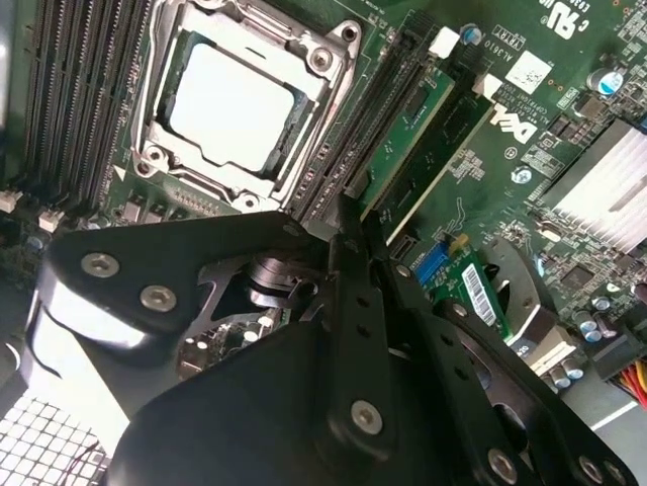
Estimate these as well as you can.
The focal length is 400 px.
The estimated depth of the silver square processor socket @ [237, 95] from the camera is 15.8 cm.
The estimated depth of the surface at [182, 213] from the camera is 19.8 cm.
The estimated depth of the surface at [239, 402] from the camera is 6.6 cm.
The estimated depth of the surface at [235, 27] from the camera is 14.7 cm.
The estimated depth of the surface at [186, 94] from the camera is 16.0 cm.
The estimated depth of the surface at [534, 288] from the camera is 13.3 cm.
